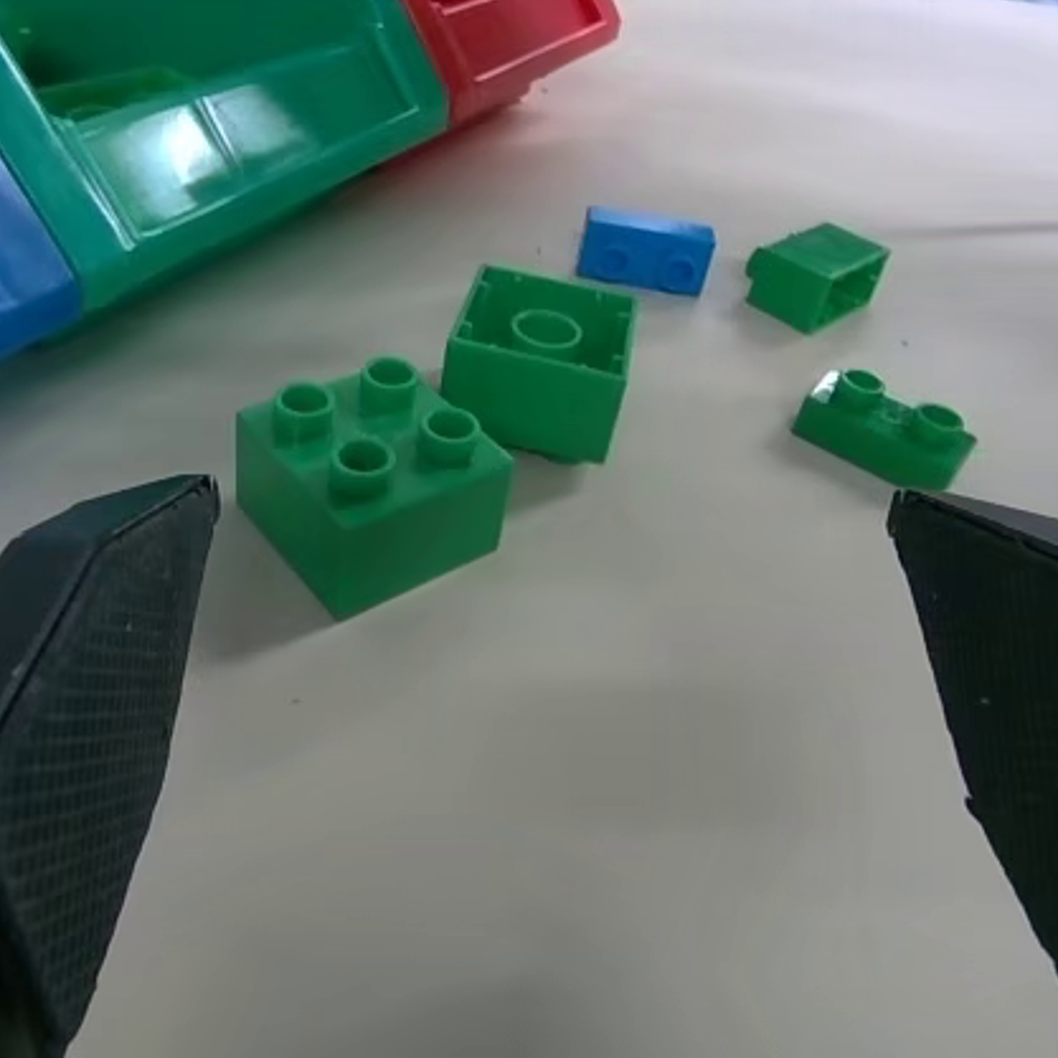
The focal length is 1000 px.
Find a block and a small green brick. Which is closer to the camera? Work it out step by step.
Block: at (376, 485), depth ~ 14.6 cm
Small green brick: at (810, 277), depth ~ 24.1 cm
Depths: 14.6 < 24.1
Answer: block
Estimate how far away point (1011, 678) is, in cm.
8.0
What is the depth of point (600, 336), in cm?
19.4
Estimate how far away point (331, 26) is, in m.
0.25
